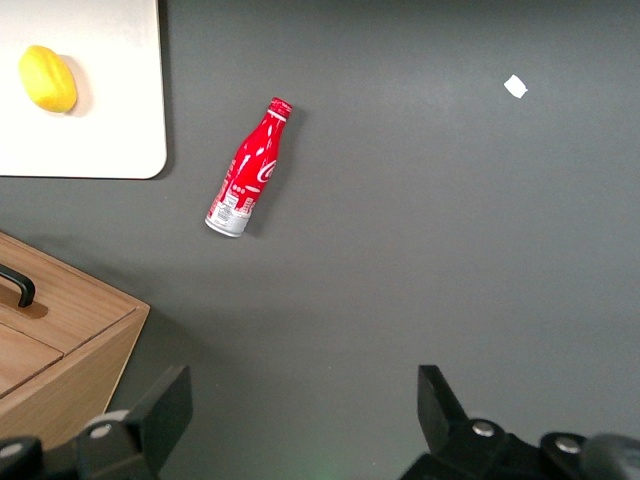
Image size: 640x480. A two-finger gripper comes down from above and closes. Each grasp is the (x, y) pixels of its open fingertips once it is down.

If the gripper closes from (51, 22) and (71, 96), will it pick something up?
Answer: No

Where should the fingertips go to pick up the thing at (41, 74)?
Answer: [[41, 43], [69, 114]]

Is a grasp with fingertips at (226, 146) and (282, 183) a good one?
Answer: Yes

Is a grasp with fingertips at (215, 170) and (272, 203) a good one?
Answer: Yes

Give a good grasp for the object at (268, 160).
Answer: [[229, 154], [278, 179]]

